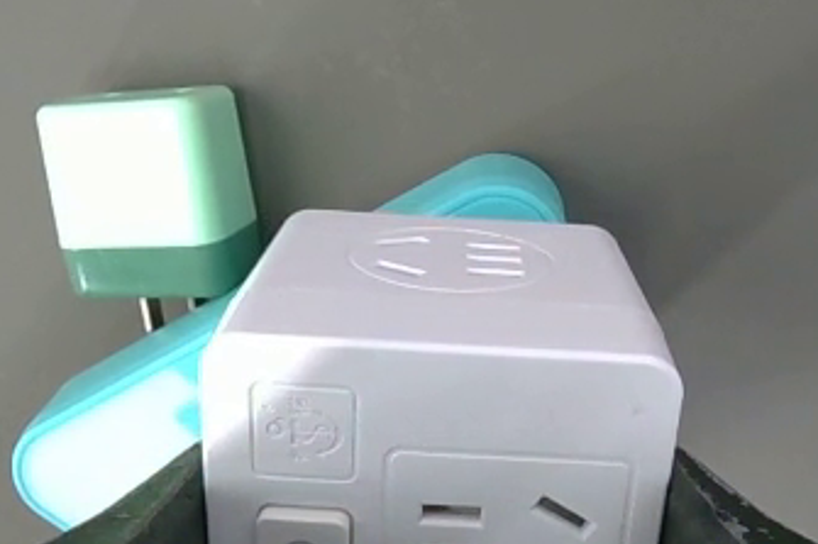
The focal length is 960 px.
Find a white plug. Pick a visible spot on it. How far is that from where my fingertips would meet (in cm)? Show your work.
Where the fingertips would meet: pixel (437, 465), depth ~ 14.9 cm
White plug: pixel (443, 398), depth ~ 11.4 cm
Forward = object depth - fingertip depth = 11.4 - 14.9 = -3.5 cm
Right of the fingertips ~ 0.2 cm
Down from the fingertips ~ -1.3 cm
Distance = sqrt(forward**2 + right**2 + down**2) = sqrt((-3.5)**2 + 0.2**2 + (-1.3)**2) = 3.7 cm
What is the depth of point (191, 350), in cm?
20.0
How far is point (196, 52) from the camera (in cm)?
22.4
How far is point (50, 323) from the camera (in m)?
0.259
